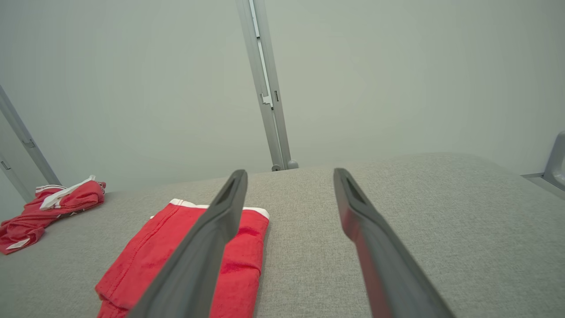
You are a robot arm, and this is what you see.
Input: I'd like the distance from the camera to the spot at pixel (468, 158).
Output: 398 millimeters
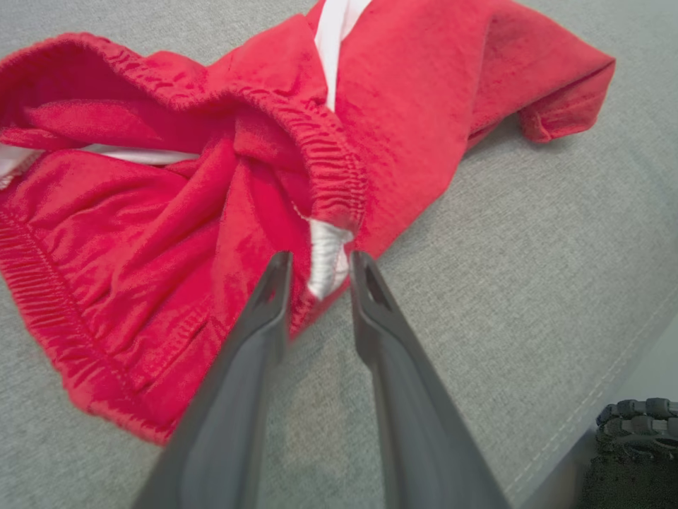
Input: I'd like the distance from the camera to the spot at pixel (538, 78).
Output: 169 millimeters
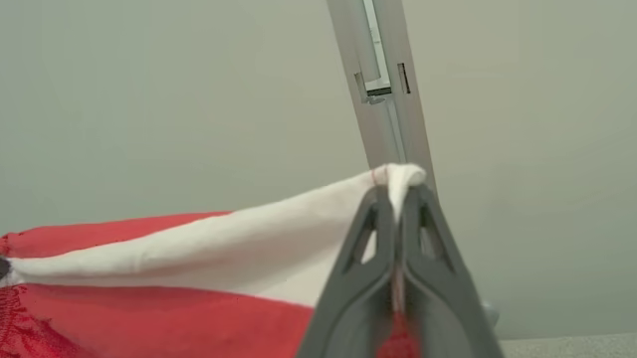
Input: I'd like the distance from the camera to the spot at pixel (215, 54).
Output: 481 millimeters
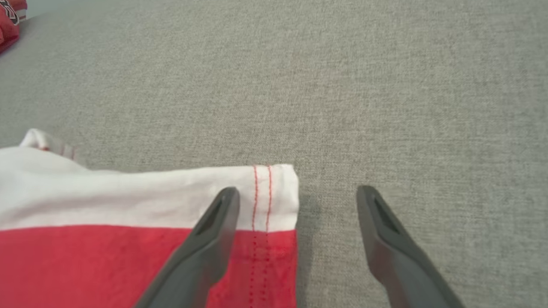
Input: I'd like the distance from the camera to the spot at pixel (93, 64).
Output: 263 millimeters
